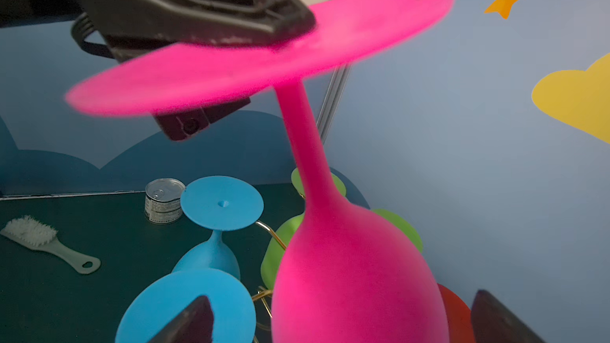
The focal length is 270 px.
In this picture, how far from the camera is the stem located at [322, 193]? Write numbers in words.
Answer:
eight centimetres
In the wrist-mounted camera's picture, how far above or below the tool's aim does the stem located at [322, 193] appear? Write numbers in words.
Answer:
four centimetres up
